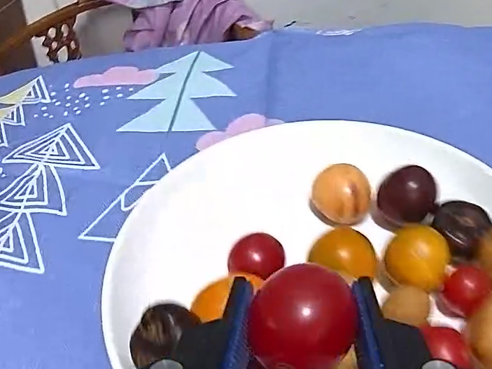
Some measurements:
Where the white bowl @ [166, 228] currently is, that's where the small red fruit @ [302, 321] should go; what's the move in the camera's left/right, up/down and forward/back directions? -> 8.1 centimeters to the left; 0.7 centimeters up; 14.8 centimeters forward
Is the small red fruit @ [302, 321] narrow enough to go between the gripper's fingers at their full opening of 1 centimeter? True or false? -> false
